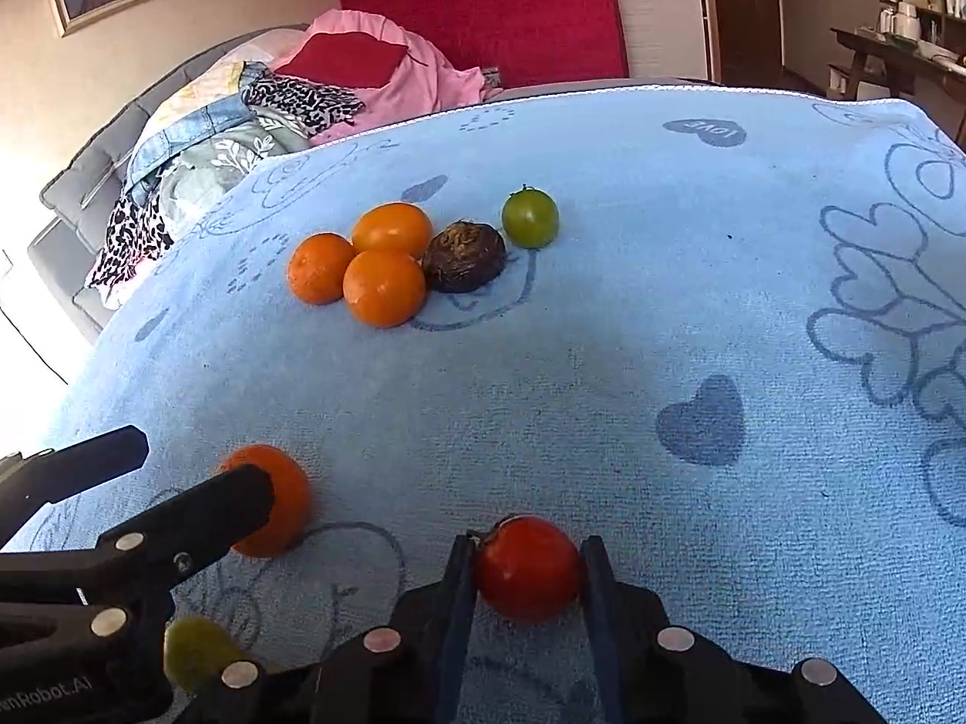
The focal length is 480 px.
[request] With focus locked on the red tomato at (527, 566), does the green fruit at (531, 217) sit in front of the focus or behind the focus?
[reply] behind the focus
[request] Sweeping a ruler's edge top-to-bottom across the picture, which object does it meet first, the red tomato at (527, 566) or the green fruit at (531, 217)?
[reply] the green fruit
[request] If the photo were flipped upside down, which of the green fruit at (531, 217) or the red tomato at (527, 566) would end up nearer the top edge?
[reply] the red tomato
